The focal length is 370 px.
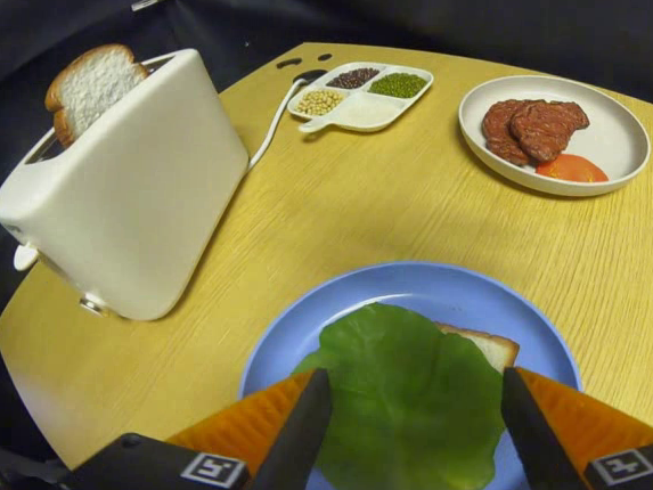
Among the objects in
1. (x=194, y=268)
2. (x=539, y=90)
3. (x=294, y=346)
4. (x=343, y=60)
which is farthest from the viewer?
(x=343, y=60)

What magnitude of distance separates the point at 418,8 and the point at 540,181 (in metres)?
0.438

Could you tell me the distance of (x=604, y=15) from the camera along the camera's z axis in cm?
30.1

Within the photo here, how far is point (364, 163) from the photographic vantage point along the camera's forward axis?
1.177ft

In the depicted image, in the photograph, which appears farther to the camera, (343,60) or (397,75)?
(343,60)

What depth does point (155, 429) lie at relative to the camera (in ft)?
0.793

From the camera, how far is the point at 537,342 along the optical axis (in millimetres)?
190

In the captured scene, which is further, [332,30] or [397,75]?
[332,30]

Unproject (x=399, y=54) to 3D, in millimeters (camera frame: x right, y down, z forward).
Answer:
(98, -347, 514)

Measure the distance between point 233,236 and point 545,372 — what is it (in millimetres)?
283

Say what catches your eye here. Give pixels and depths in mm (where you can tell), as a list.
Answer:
- white plate (613,138): 290 mm
- green lettuce leaf (405,417)
- white toaster (132,190): 246 mm
- blue plate (414,287): 236 mm

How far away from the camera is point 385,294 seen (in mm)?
242

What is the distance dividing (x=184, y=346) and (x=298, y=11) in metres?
0.715

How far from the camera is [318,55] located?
58.3cm

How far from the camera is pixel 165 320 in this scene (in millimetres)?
304

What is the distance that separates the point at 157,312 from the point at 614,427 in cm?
31.3

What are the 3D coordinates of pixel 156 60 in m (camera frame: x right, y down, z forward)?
(-0.176, -0.191, 0.290)

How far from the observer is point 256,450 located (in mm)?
92
